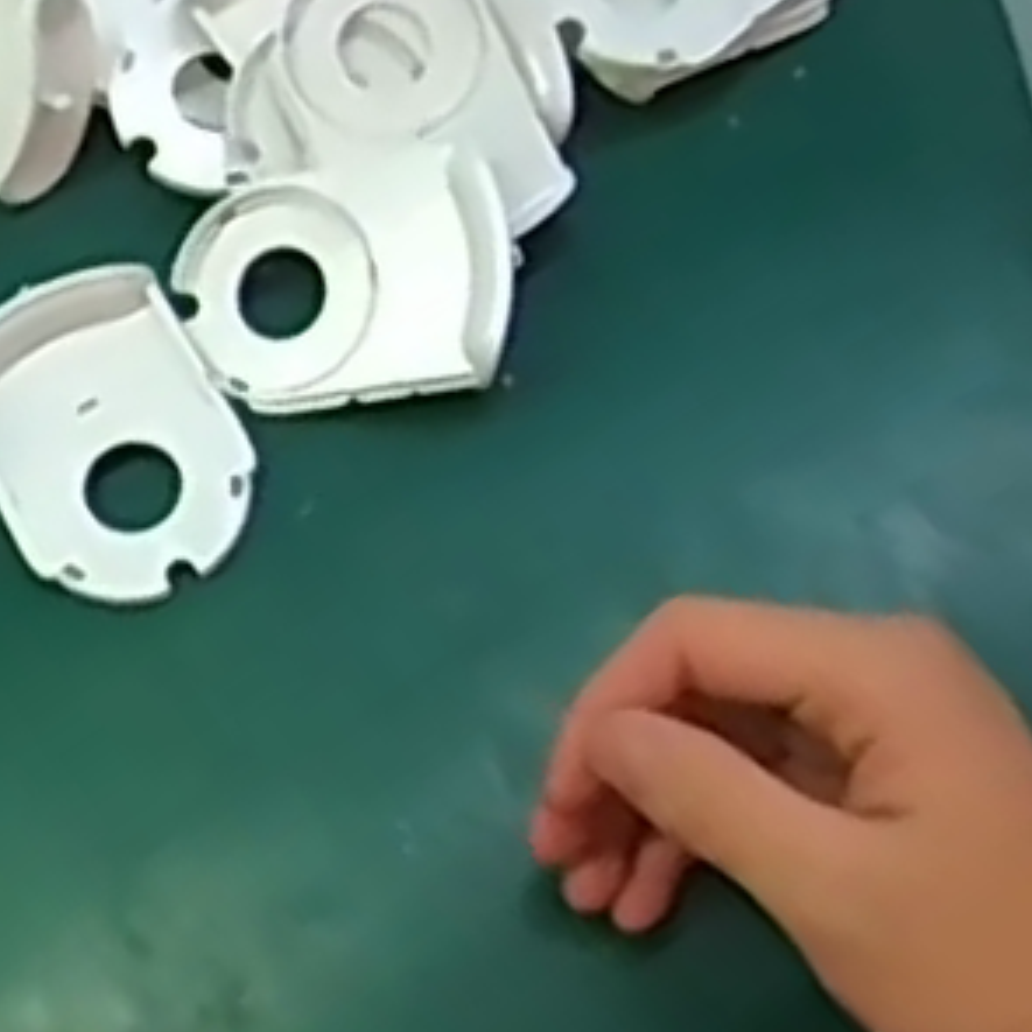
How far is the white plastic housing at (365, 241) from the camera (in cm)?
48.3
